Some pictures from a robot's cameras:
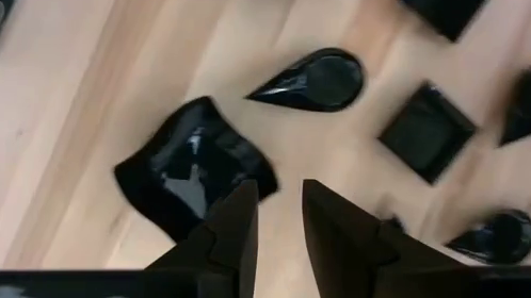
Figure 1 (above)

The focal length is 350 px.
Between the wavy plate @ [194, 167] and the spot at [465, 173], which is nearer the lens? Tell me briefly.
The wavy plate @ [194, 167] is closest.
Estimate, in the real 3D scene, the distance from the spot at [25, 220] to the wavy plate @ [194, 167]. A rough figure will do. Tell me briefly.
14cm or so.
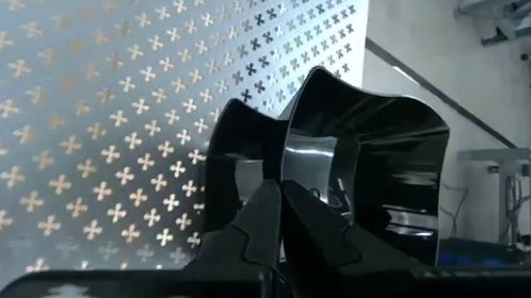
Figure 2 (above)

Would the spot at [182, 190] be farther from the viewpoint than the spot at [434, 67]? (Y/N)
N
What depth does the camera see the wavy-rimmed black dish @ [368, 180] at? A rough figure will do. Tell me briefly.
The camera is 17cm from the wavy-rimmed black dish @ [368, 180].
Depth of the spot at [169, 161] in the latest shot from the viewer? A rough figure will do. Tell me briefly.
17cm or so.
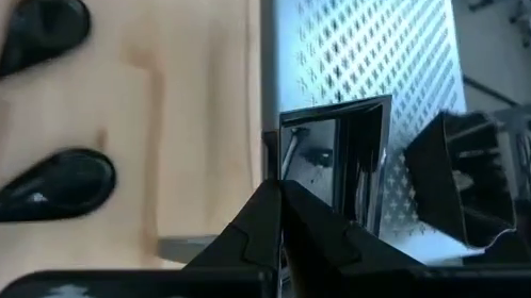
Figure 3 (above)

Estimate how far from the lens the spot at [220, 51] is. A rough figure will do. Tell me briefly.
It's roughly 35cm from the lens.
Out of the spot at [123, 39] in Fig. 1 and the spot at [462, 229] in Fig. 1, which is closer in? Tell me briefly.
The spot at [123, 39] in Fig. 1, by the look of it.
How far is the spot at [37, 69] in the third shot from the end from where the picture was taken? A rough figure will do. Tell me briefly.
It's roughly 25cm from the lens.
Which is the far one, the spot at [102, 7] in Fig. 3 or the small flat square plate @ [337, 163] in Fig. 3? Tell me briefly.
The spot at [102, 7] in Fig. 3 is farther.
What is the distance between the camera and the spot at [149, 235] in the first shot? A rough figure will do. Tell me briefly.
Somewhere near 27cm.
